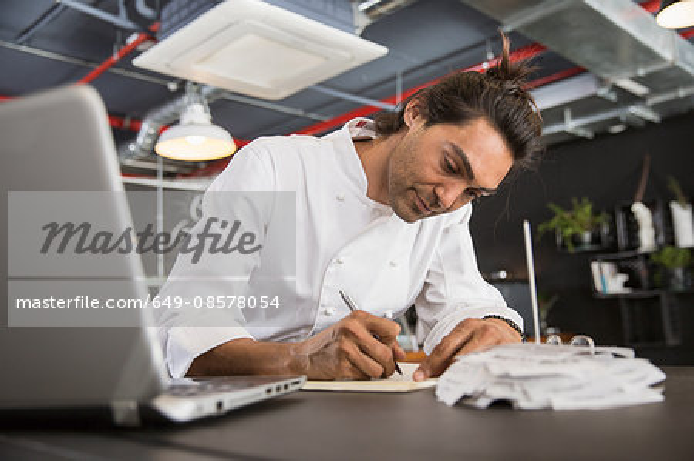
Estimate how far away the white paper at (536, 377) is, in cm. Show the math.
Edge pixels: (437, 379), (665, 379)
Real size ≈ 25.1 cm
Apparent size = 665 − 437 = 228 px
Focal length ≈ 620 px
Distance from the camera = focal length × real size ÷ apparent size = 620 × 25.1 ÷ 228 = 68.3 cm
